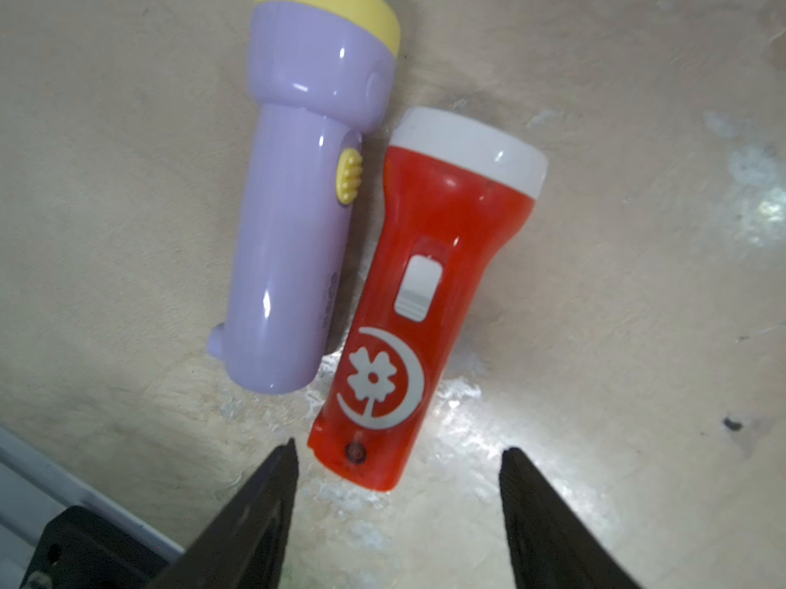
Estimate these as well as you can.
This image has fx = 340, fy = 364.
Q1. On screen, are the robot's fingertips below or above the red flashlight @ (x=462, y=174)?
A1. below

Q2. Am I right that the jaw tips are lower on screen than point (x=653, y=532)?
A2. no

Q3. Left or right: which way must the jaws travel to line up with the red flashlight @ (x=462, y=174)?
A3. right

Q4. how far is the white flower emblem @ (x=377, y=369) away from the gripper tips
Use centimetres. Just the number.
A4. 2.7

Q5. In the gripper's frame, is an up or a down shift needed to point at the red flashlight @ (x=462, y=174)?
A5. up

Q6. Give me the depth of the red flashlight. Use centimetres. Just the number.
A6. 8.9

